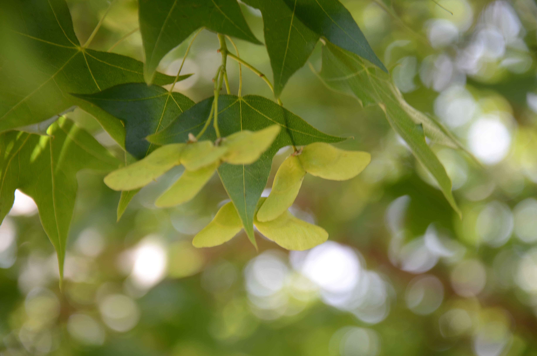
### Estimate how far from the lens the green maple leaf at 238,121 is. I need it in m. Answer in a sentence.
The green maple leaf at 238,121 sits 0.173 m from the camera.

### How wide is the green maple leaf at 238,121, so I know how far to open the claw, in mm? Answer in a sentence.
Edge to edge, the green maple leaf at 238,121 spans 68 mm.

